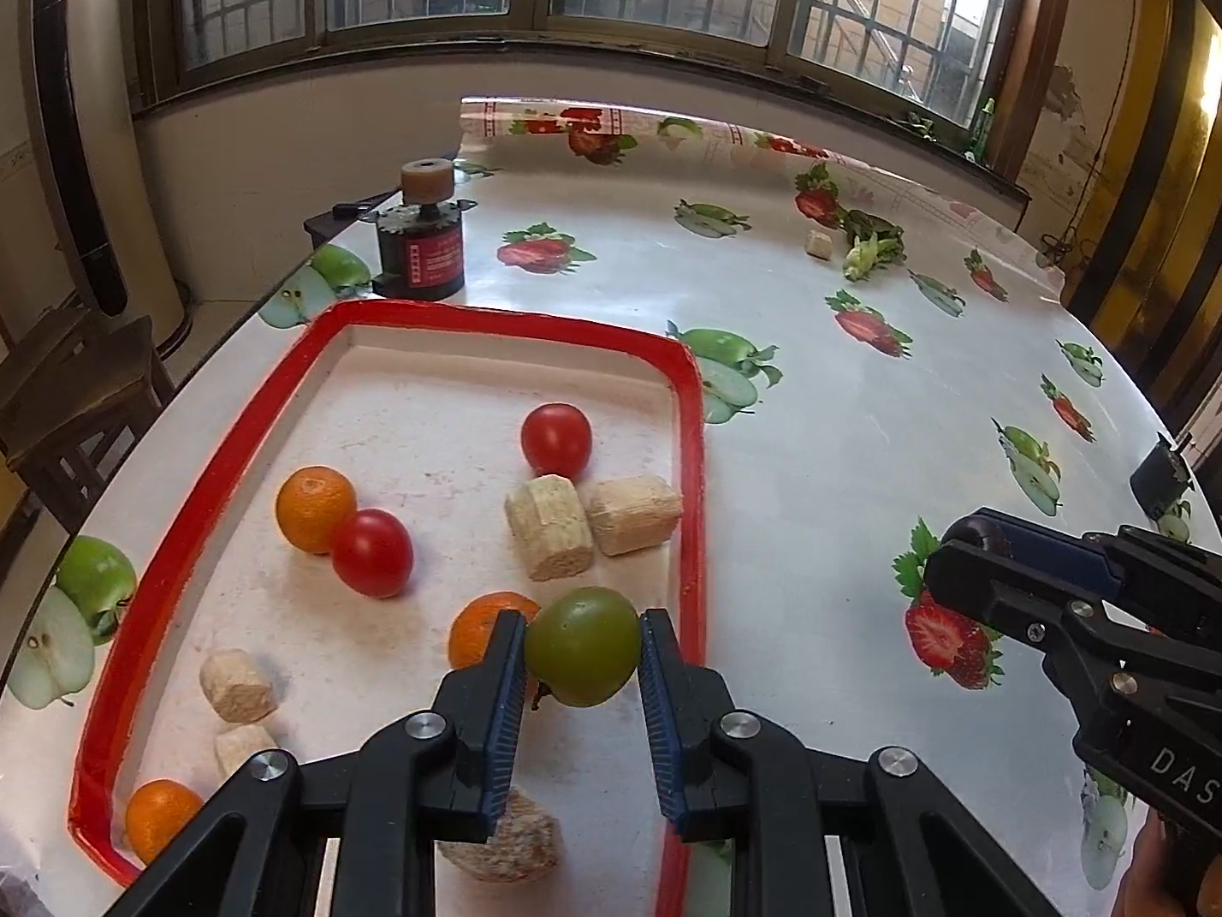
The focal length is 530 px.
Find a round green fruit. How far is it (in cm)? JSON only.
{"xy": [585, 640], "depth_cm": 10.8}
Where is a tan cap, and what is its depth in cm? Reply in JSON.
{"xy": [428, 180], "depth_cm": 26.6}
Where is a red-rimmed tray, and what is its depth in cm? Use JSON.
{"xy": [243, 435], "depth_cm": 20.7}
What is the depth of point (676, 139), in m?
0.488
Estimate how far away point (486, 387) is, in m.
0.271
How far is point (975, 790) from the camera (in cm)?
15.2
